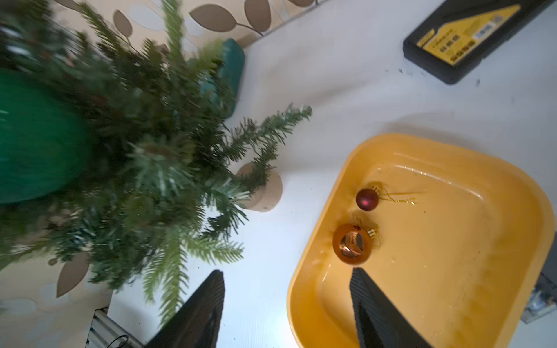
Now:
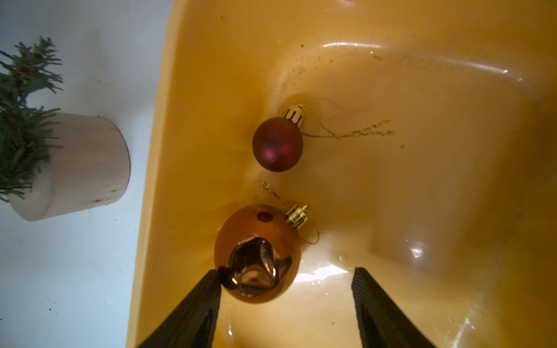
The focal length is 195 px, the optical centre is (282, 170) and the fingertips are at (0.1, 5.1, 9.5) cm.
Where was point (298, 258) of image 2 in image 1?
[370, 248]
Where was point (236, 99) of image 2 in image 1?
[353, 179]
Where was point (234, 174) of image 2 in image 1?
[344, 207]
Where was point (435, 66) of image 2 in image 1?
[441, 182]
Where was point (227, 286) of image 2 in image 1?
[336, 252]
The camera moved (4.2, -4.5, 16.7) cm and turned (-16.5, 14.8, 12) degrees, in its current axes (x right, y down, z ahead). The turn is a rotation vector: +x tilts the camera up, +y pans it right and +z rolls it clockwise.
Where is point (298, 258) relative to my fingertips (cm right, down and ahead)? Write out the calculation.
Match in image 1: (370, 248)
Lens distortion: small
Corrected for the turn = (370, 248) rotated by (16.5, -14.8, -12) degrees = (318, 173)
Shift in y = 173 - 258 = -85 px
Pixels from centre = 173 - 170 = 3 px
Depth = (focal length × move down - pixels from centre × move ahead) / shift = (195 × (-4.5) - 3 × 16.7) / (-85) = (-877.5 - 50.1) / (-85) = -927.6 / (-85) = 10.9 cm
Right of the camera ≈ 0.9 cm
Down from the camera ≈ 4.6 cm
From the fingertips = (right, down, depth) - fingertips = (0.9, 4.6, 10.9) - (0.1, 5.1, 9.5) = (0.8, -0.5, 1.4) cm
Between the fingers? maybe
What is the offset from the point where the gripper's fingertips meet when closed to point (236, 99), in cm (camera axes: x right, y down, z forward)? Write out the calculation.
Match in image 1: (353, 179)
Lens distortion: small
Corrected for the turn = (353, 179) rotated by (16.5, -14.8, -12) degrees = (296, 113)
Shift in x = 296 - 236 = 60 px
Pixels from centre = 296 - 282 = 14 px
Depth = (focal length × move right - pixels from centre × move ahead) / shift = (195 × 4.2 - 14 × 16.7) / 60 = (819 - 233.8) / 60 = 585.2 / 60 = 9.8 cm
Right of the camera ≈ -2.3 cm
Down from the camera ≈ -3.3 cm
From the fingertips = (right, down, depth) - fingertips = (-2.3, -3.3, 9.8) - (0.1, 5.1, 9.5) = (-2.4, -8.4, 0.3) cm
Between the fingers? no
